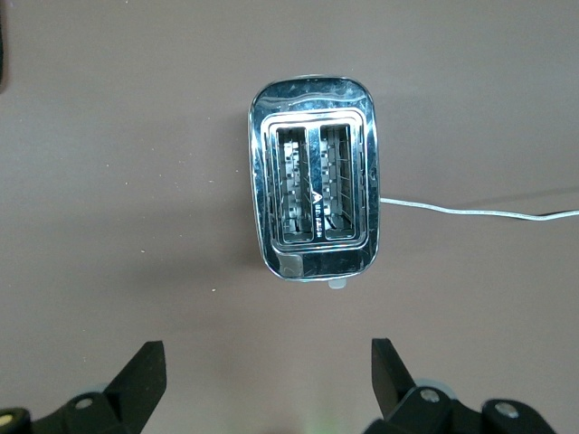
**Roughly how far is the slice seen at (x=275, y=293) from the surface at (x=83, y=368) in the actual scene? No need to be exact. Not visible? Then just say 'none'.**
none

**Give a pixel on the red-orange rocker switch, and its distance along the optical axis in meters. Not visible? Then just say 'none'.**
none

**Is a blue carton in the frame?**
Nope.

